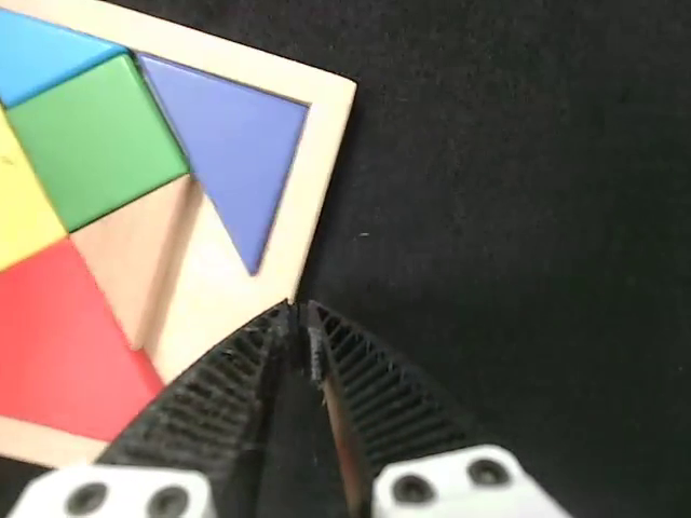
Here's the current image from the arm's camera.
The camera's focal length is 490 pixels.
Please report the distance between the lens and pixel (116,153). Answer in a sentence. The z-distance from the camera to pixel (116,153) is 0.133 m.
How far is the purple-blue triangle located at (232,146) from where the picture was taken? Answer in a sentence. The purple-blue triangle located at (232,146) appears at a camera distance of 0.135 m.
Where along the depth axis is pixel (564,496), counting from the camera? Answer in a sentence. The range from the camera to pixel (564,496) is 0.144 m.
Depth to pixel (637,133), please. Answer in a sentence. Pixel (637,133) is at a depth of 0.148 m.
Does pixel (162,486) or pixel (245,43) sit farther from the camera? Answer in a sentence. Depth comparison of pixel (162,486) and pixel (245,43): the farther is pixel (245,43).
